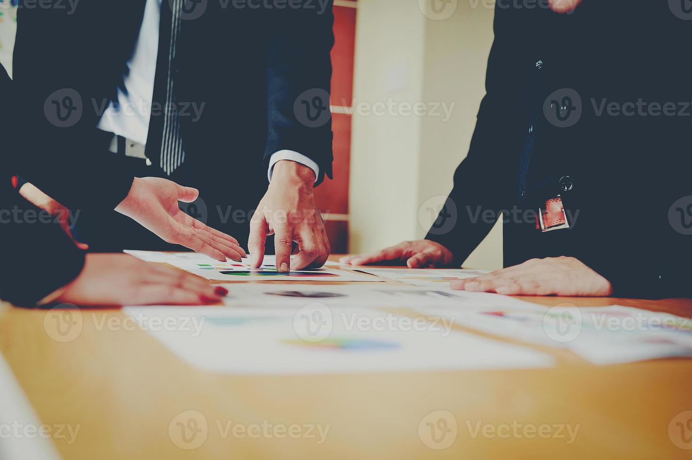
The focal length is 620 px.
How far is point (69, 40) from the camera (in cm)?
113.7
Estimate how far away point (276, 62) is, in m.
1.184
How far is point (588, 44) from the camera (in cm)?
101.2
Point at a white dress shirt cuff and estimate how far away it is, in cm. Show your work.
Location: (292, 158)
Edges: (269, 158), (319, 166)
Size in the image = √((319 - 269)² + (166 - 158)²) = 51 px
Physical size ≈ 8.5 cm
Depth = focal length · physical size / size in the image = 620 · 8.5 / 51 = 103.3 cm
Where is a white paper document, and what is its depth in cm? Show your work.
Location: (324, 342)
Edges: (127, 311), (552, 360)
Size in the image = √((552 - 127)² + (360 - 311)²) = 428 px
Physical size ≈ 31.5 cm
Depth = focal length · physical size / size in the image = 620 · 31.5 / 428 = 45.6 cm
